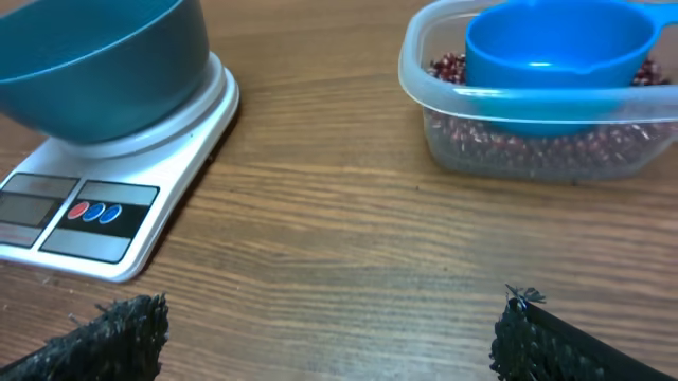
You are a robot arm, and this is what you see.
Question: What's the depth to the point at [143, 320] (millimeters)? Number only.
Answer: 85

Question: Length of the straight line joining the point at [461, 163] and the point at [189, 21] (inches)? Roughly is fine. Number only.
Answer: 8

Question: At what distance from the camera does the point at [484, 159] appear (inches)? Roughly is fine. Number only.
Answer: 8

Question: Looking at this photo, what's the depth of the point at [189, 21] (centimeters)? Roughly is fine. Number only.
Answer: 23

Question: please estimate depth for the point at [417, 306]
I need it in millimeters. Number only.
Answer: 174

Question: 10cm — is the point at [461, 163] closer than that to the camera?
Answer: No.

